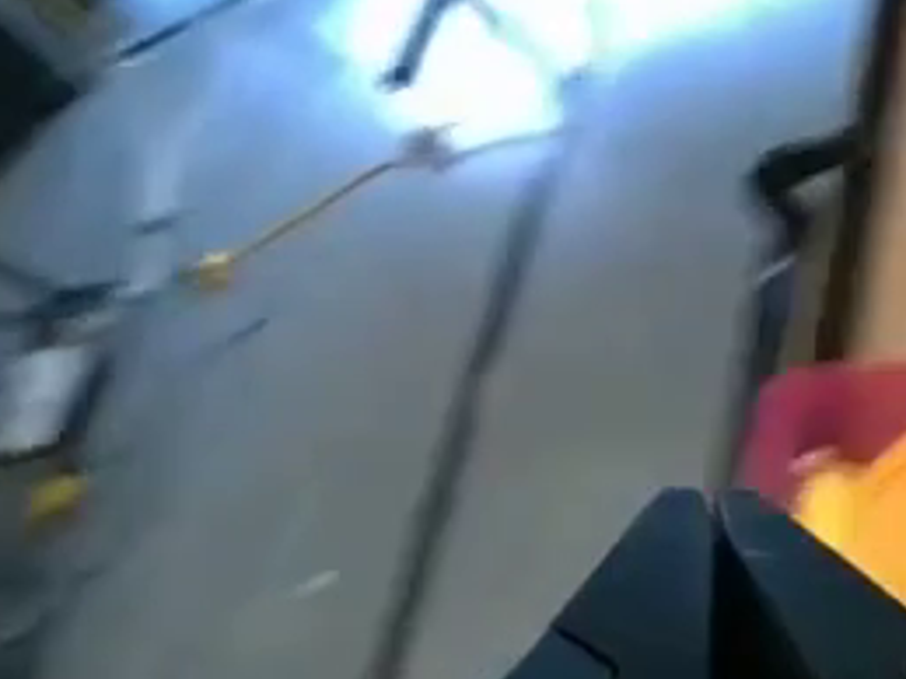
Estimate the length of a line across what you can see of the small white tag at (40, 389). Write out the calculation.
Physical size ~ 28.7 cm
Endpoints: (14, 451), (58, 348)
Apparent size = sqrt((58 - 14)**2 + (451 - 348)**2) = 112 px
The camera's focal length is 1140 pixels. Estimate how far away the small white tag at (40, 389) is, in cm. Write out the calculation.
Depth = focal length * physical size / apparent size = 1140 * 28.7 / 112 = 292.1 cm
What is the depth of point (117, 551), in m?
2.632
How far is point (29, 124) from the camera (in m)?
4.027
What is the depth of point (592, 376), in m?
1.960
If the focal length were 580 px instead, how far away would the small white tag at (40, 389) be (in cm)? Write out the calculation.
Depth = focal length * physical size / apparent size = 580 * 28.7 / 112 = 148.6 cm
